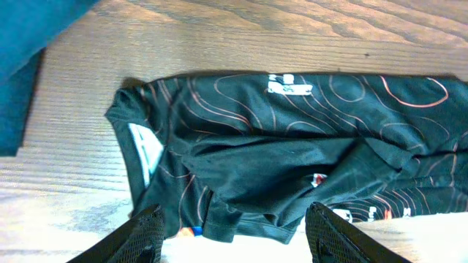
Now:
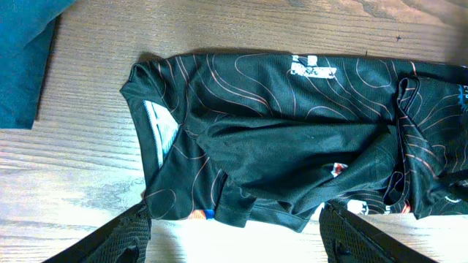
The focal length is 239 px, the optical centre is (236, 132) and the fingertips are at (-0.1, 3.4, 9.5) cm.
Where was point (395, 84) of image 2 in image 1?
[367, 97]
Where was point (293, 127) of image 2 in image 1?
[272, 143]
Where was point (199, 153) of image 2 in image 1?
[185, 171]
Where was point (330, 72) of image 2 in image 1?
[307, 89]
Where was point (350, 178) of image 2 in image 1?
[330, 187]
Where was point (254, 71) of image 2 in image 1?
[233, 91]
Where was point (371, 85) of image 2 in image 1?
[345, 99]
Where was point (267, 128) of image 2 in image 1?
[248, 146]
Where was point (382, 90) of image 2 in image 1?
[355, 104]
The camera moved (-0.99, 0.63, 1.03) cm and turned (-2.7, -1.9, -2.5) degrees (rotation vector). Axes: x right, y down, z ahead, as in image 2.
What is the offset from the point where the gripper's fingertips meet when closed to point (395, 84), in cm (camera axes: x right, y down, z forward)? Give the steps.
Same point in image 1: (367, 97)
Lens distortion: small
Without the rotation = (367, 97) rotated by (2.7, 1.9, 2.5) degrees = (380, 91)
Shift in x = 380 − 395 = -15 px
Pixels from centre = 380 − 236 = 144 px
Depth = (focal length × move right − pixels from centre × move ahead) ÷ shift = (239 × (-0.99) − 144 × 1.03) ÷ (-15) = (-236.61 − 148.32) ÷ (-15) = -384.93 ÷ (-15) = 25.7 cm
Right of the camera ≈ 17.3 cm
Down from the camera ≈ -5.2 cm
From the fingertips = (right, down, depth) − fingertips = (17.3, -5.2, 25.7) − (-0.1, 3.4, 9.5) = (17.4, -8.6, 16.2) cm
Between the fingers? no
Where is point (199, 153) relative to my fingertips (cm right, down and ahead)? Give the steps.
Same point in image 1: (185, 171)
Lens distortion: small
Without the rotation = (185, 171) rotated by (2.7, 1.9, 2.5) degrees = (192, 157)
Shift in x = 192 − 199 = -7 px, too small to triangulate
Depth ≈ 25.4 cm
Right of the camera = (x − centre x) × depth ÷ focal length = (199 − 236) × 25.4 ÷ 239 = -3.9 cm
Down from the camera = (y − centre y) × depth ÷ focal length = (153 − 132) × 25.4 ÷ 239 = 2.2 cm
From the fingertips = (right, down, depth) − fingertips = (-3.9, 2.2, 25.4) − (-0.1, 3.4, 9.5) = (-3.8, -1.2, 15.9) cm
Between the fingers? no
